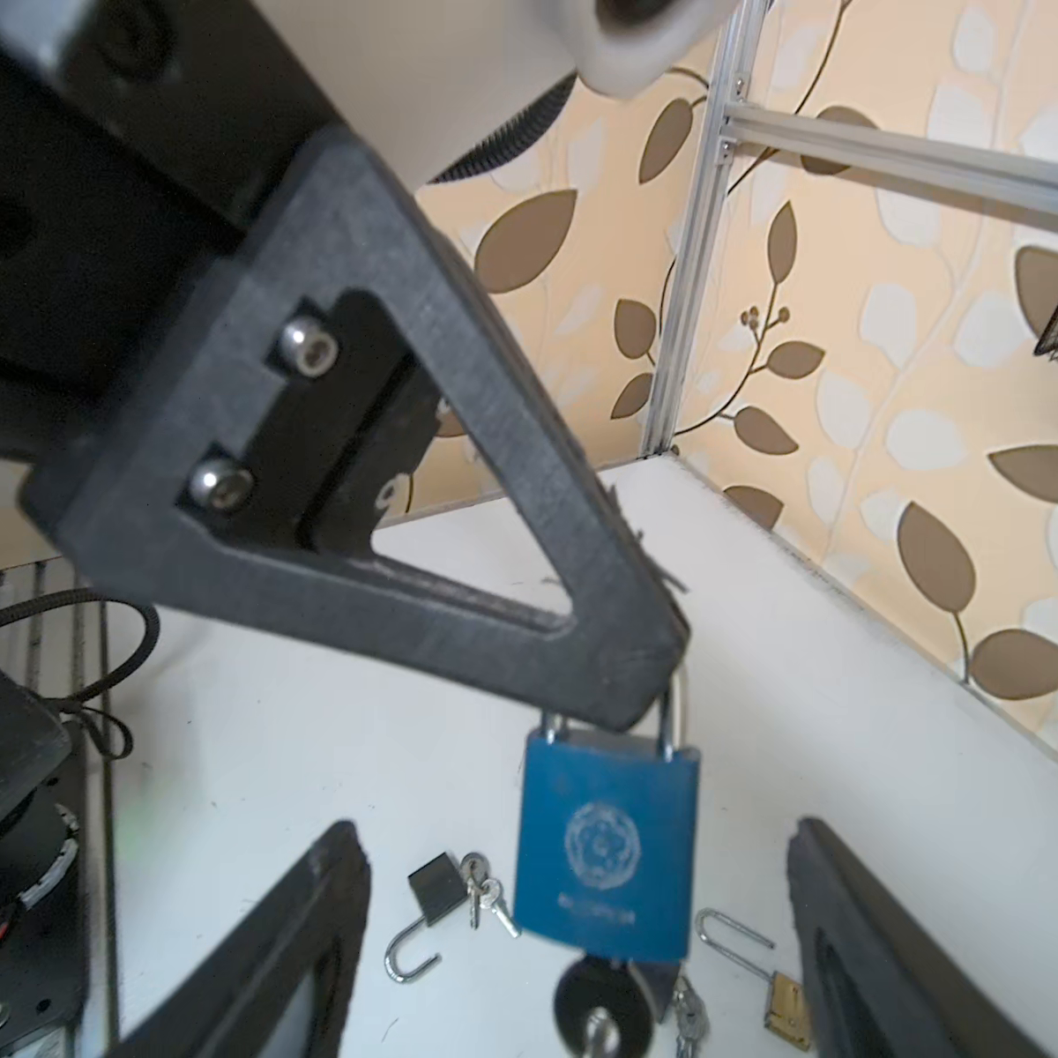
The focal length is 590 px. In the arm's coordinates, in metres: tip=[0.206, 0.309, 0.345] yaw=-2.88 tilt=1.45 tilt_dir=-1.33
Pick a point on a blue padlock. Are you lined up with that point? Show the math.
Blue padlock: at (605, 852)
Where the gripper would land if lowered straight down: (574, 852)
Error right in the image ≈ 0.002 m
Error up in the image ≈ -0.009 m
Image right, in the arm's axes = (cos(yaw), sin(yaw)) = (cos(-2.88), sin(-2.88)) = (-0.966, -0.259)
Image up, in the arm's axes = (-sin(yaw), cos(yaw)) = (0.259, -0.966)
Move = error right × image right + error up × image up = 0.002 × (-0.966, -0.259) + (-0.009) × (0.259, -0.966) = (-0.004, 0.008) m
New position = tip + move = (0.206, 0.309) + (-0.004, 0.008) = (0.202, 0.317) m
Length of the move = √((-0.004)² + 0.008²) = 0.009 m
Lined up (within 0.02 m)? 0.009 < 0.02, so yes
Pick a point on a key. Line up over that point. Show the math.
Key: at (599, 1007)
Where the gripper would land if lowered straight down: (574, 852)
Error right in the image ≈ 0.004 m
Error up in the image ≈ -0.018 m
Image right, in the arm's axes = (cos(yaw), sin(yaw)) = (cos(-2.88), sin(-2.88)) = (-0.966, -0.259)
Image up, in the arm's axes = (-sin(yaw), cos(yaw)) = (0.259, -0.966)
Move = error right × image right + error up × image up = 0.004 × (-0.966, -0.259) + (-0.018) × (0.259, -0.966) = (-0.009, 0.016) m
New position = tip + move = (0.206, 0.309) + (-0.009, 0.016) = (0.197, 0.325) m
Length of the move = √((-0.009)² + 0.016²) = 0.018 m
Lined up before the move (within 0.02 m)? 0.018 < 0.02, so yes
